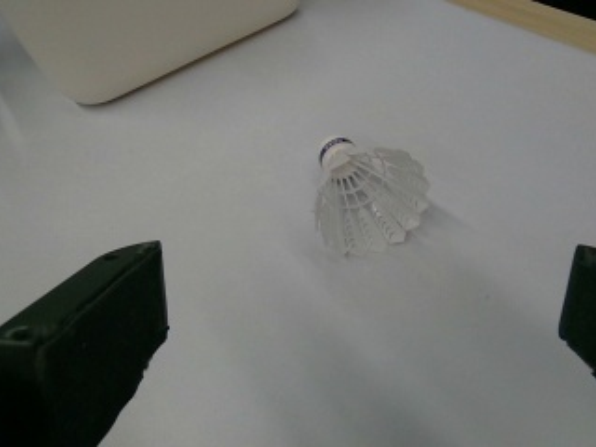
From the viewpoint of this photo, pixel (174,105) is 33.7 centimeters away.
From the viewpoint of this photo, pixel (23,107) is 36.3 centimeters away.
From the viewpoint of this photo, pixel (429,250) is 21.9 centimeters away.
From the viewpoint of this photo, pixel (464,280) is 20.4 centimeters away.
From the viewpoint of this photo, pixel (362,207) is 24.1 centimeters away.
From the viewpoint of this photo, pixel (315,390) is 18.2 centimeters away.
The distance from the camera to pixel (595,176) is 24.0 centimeters.
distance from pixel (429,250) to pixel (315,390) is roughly 9.5 centimeters
